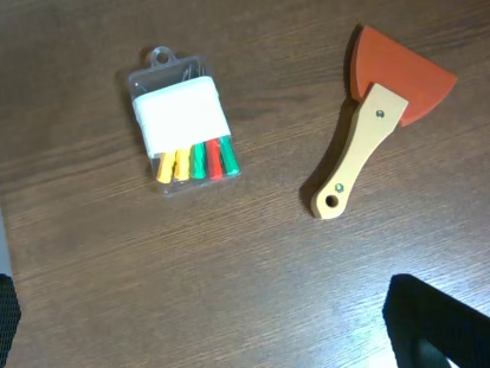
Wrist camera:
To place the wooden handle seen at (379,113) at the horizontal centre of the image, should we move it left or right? left
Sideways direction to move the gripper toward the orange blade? right
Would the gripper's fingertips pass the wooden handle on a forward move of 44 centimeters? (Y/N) Y.
